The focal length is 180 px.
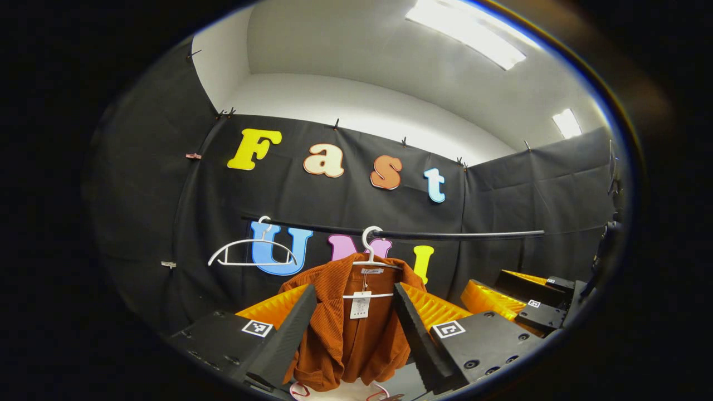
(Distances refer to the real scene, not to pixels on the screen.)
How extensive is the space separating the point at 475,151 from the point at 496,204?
4.252ft

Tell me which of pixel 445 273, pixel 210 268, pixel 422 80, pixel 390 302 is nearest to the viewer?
pixel 390 302

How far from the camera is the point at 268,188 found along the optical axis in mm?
836

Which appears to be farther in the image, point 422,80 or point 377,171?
point 422,80

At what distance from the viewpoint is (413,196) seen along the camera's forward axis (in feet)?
3.39

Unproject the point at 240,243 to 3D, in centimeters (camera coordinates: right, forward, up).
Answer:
(-58.1, 73.7, -23.3)

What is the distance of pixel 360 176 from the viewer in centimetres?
98.7

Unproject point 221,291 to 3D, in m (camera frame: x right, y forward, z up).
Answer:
(-0.741, 0.649, -0.554)

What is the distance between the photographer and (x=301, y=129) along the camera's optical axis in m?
0.96

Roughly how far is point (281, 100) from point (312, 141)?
0.83m

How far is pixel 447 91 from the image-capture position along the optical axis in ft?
5.29

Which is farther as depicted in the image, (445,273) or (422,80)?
(422,80)

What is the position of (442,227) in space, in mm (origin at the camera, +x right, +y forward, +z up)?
(479, 906, -157)

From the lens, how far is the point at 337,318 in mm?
301

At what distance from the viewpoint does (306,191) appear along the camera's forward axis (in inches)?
34.89

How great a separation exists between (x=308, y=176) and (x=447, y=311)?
0.91 meters

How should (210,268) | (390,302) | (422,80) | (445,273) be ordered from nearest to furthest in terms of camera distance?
(390,302) → (210,268) → (445,273) → (422,80)

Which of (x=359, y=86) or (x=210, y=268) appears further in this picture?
(x=359, y=86)

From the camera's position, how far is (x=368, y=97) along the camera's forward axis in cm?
165.5

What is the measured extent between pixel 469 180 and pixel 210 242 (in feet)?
5.18

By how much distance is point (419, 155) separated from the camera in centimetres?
111.6

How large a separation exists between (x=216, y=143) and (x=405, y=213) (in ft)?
4.17

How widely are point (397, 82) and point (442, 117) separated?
76.1cm
